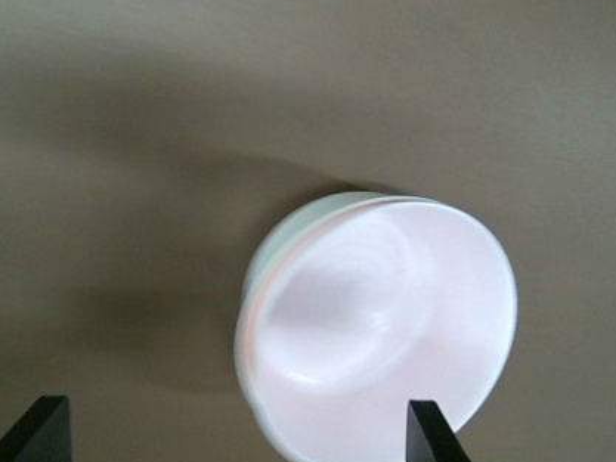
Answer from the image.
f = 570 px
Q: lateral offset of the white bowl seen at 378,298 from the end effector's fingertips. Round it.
right by 0.06 meters
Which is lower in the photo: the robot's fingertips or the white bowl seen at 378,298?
the robot's fingertips
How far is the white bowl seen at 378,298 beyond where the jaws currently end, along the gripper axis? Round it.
about 0.12 meters
